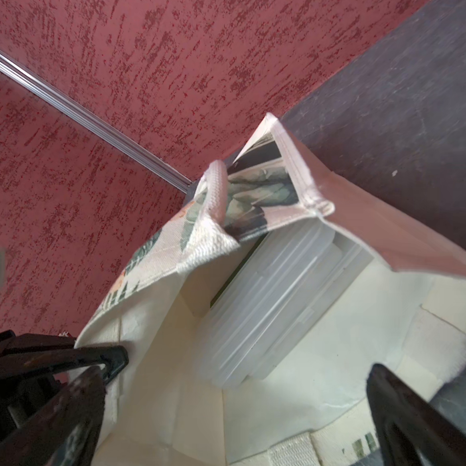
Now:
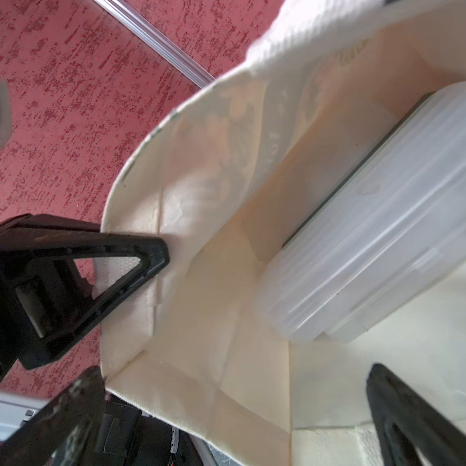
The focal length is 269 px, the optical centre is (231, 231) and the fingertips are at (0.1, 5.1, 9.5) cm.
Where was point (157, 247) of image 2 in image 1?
[118, 353]
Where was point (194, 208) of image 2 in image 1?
[146, 317]
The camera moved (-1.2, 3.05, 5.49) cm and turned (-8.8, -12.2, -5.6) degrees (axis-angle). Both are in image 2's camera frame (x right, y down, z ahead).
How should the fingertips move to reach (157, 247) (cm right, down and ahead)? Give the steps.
In image 1: (118, 353)
Lens distortion: small, but non-square pixels can throw off triangulation
Depth ≈ 14.9 cm
Right of the camera = (x - centre x) * depth / focal length = (157 - 231) * 14.9 / 269 = -4.1 cm
Down from the camera = (y - centre y) * depth / focal length = (247 - 231) * 14.9 / 269 = 0.9 cm
Offset = (right, down, depth) - fingertips = (-4.1, 0.9, 14.9) - (0.1, 5.1, 9.5) = (-4.2, -4.2, 5.4) cm
Is that point where the fingertips would close? no
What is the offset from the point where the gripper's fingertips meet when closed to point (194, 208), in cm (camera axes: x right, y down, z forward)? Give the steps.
In image 1: (146, 317)
Lens distortion: small, but non-square pixels can throw off triangulation
Depth ≈ 15.1 cm
Right of the camera = (x - centre x) * depth / focal length = (194 - 231) * 15.1 / 269 = -2.1 cm
Down from the camera = (y - centre y) * depth / focal length = (208 - 231) * 15.1 / 269 = -1.3 cm
Offset = (right, down, depth) - fingertips = (-2.1, -1.3, 15.1) - (0.1, 5.1, 9.5) = (-2.2, -6.4, 5.6) cm
Is that point where the fingertips would close? no
